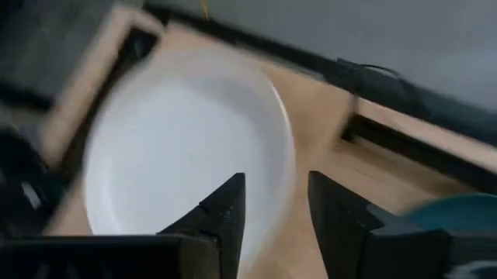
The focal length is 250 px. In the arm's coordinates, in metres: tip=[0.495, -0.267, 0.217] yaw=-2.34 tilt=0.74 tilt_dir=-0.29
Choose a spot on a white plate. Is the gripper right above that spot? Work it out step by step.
White plate: pixel (161, 134)
Where the gripper would land: (330, 202)
Error right in the image ≈ -0.114 m
Error up in the image ≈ 0.050 m
Image right, in the arm's axes = (cos(yaw), sin(yaw)) = (cos(-2.34), sin(-2.34)) = (-0.696, -0.718)
Image up, in the arm's axes = (-sin(yaw), cos(yaw)) = (0.718, -0.696)
Move = error right × image right + error up × image up = -0.114 × (-0.696, -0.718) + 0.050 × (0.718, -0.696) = (0.115, 0.047) m
New position = tip + move = (0.495, -0.267) + (0.115, 0.047) = (0.610, -0.220) m
Length of the move = √(0.115² + 0.047²) = 0.124 m
Lined up (within 0.02 m)? 0.124 ≥ 0.02, so no
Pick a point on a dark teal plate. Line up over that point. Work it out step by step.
Dark teal plate: pixel (464, 212)
Where the gripper would land: (330, 202)
Error right in the image ≈ 0.128 m
Error up in the image ≈ -0.013 m
Image right, in the arm's axes = (cos(yaw), sin(yaw)) = (cos(-2.34), sin(-2.34)) = (-0.696, -0.718)
Image up, in the arm's axes = (-sin(yaw), cos(yaw)) = (0.718, -0.696)
Move = error right × image right + error up × image up = 0.128 × (-0.696, -0.718) + (-0.013) × (0.718, -0.696) = (-0.098, -0.083) m
New position = tip + move = (0.495, -0.267) + (-0.098, -0.083) = (0.397, -0.350) m
Length of the move = √((-0.098)² + (-0.083)²) = 0.128 m
Lined up before moving (within 0.02 m)? 0.128 ≥ 0.02, so no
